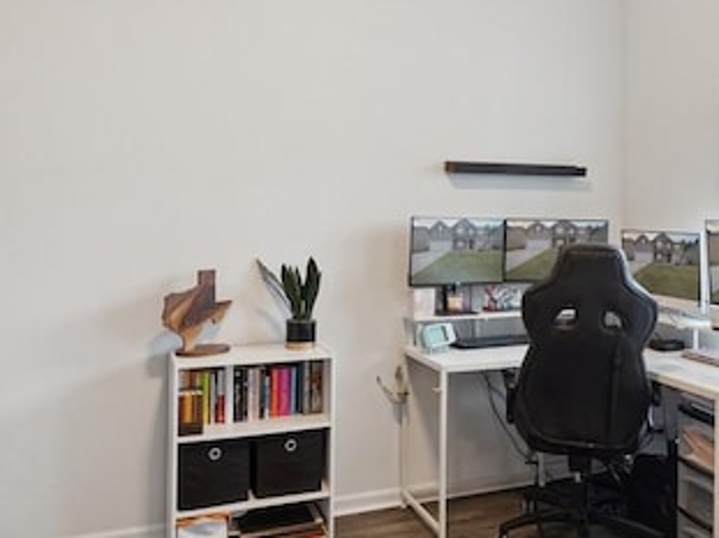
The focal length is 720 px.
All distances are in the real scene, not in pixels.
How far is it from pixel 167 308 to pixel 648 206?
94.8 inches

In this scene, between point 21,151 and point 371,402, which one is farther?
point 371,402

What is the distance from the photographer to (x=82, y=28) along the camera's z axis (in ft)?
9.47

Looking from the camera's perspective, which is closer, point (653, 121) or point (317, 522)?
point (317, 522)

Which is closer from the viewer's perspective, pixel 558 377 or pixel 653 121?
pixel 558 377

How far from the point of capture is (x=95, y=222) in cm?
290

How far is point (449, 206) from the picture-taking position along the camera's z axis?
3440 millimetres

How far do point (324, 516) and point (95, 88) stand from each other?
1.95m

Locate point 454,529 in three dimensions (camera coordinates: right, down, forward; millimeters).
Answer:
(419, 1142, 3064)

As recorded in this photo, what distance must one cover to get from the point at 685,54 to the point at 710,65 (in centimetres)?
17

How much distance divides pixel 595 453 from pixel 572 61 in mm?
2054

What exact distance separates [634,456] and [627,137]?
5.62ft

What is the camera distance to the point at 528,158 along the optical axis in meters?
3.58

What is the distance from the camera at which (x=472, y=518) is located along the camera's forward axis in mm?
3199

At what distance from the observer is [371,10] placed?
3.28 meters

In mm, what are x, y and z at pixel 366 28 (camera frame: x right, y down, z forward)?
(39, -1082, 3277)

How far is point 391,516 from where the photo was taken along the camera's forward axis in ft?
10.6

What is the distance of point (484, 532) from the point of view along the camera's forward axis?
3.05 m

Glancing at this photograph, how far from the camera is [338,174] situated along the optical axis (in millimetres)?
3241

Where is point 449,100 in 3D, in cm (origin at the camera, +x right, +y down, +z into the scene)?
(44, -80, 343)

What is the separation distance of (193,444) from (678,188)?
2527 millimetres
